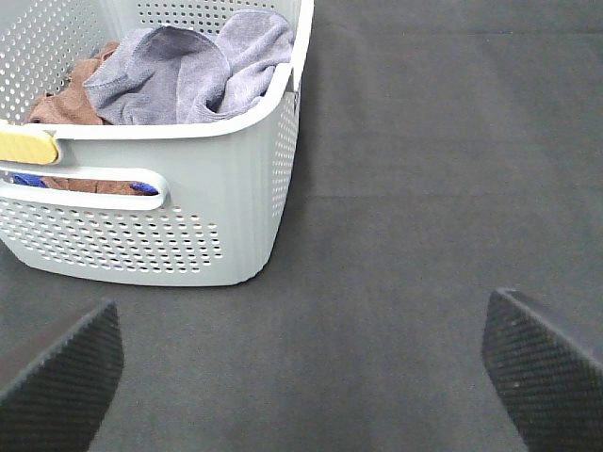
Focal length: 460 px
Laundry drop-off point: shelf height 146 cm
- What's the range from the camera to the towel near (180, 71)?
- Roughly 48.4 centimetres.
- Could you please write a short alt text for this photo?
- A pale perforated basket holding crumpled fabric sits on a dark surface.
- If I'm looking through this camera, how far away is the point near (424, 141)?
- About 53.0 centimetres.
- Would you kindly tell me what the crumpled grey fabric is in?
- In the basket.
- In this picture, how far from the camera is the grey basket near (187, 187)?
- The grey basket near (187, 187) sits about 29.0 centimetres away.
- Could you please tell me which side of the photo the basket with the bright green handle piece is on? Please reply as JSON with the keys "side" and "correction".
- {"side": "left", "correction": "The handle piece is yellow, not bright green."}
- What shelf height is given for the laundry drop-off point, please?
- 146 cm
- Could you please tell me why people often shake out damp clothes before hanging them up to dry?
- Shaking them out helps reduce wrinkles and lets them dry more evenly.
